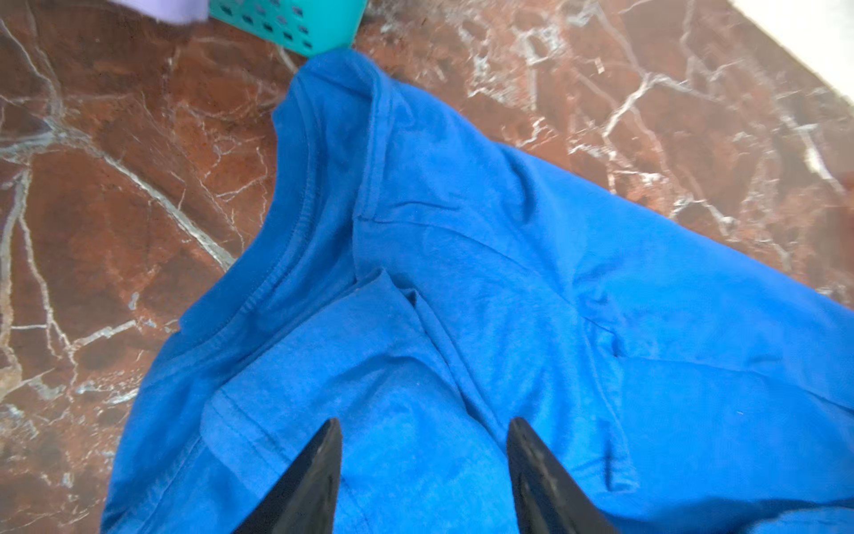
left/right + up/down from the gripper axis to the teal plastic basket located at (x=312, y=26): Move 2.1 inches left and 4.8 inches up.
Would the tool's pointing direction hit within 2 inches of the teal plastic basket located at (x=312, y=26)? no
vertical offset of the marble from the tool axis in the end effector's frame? Target offset 3.7 inches up.
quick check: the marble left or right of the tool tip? Right, that's it.
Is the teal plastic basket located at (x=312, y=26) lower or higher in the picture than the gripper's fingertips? The teal plastic basket located at (x=312, y=26) is higher in the picture.
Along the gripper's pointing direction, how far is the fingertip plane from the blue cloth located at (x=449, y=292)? Still 4.0 inches.
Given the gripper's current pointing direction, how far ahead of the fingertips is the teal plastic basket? It's 4.9 inches.
